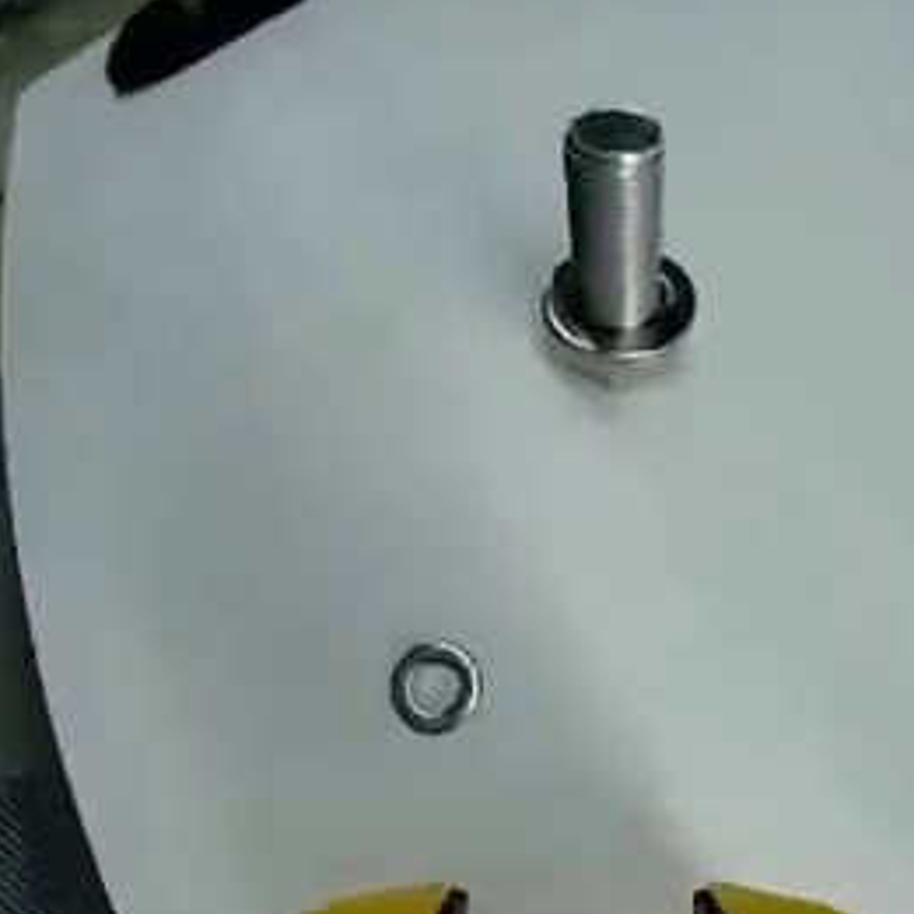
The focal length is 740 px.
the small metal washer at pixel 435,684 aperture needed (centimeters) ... 2.0
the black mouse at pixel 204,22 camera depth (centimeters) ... 26.8
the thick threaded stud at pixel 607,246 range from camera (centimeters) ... 13.9
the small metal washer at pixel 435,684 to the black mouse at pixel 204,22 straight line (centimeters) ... 35.5
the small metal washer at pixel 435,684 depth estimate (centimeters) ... 15.6
